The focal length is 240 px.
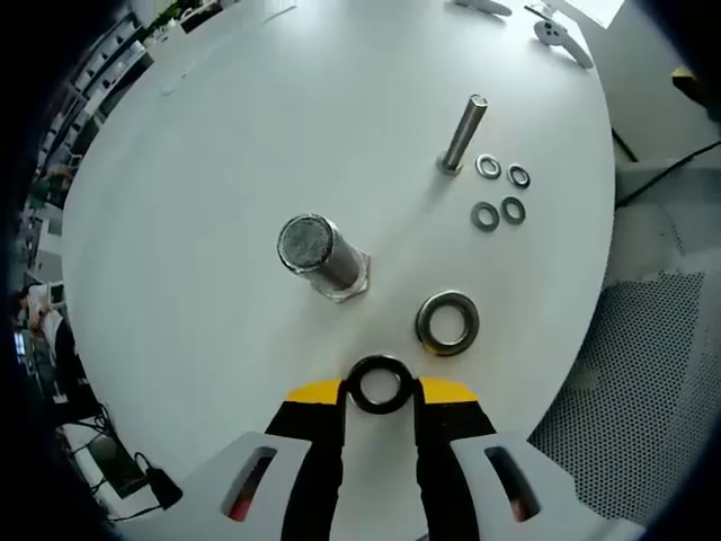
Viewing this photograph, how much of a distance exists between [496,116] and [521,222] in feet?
0.324

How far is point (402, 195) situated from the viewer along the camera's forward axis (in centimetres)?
13.9

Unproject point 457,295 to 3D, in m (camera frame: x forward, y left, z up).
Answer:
(0.128, -0.046, -0.011)

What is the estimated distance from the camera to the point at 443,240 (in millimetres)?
135

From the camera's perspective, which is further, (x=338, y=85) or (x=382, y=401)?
(x=338, y=85)

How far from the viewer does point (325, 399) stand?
3.32 inches

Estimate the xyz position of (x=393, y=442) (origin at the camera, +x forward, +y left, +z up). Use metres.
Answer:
(0.120, -0.011, -0.102)

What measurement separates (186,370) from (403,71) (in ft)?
1.010

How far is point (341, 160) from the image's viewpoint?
0.144 m

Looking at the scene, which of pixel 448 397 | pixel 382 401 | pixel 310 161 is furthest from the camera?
pixel 310 161

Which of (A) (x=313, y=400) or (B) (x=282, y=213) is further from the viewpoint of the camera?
(B) (x=282, y=213)

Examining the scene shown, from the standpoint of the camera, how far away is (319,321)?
13.1cm

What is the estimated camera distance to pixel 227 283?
0.134 meters

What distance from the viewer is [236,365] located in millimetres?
127

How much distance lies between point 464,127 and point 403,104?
3.24 inches

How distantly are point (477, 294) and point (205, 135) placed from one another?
0.264 meters

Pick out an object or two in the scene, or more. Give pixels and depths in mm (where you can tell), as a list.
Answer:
- dark ring washer [380,364]
- thin bolt [462,133]: 103 mm
- thick threaded stud [321,257]: 67 mm

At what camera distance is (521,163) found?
0.466 ft
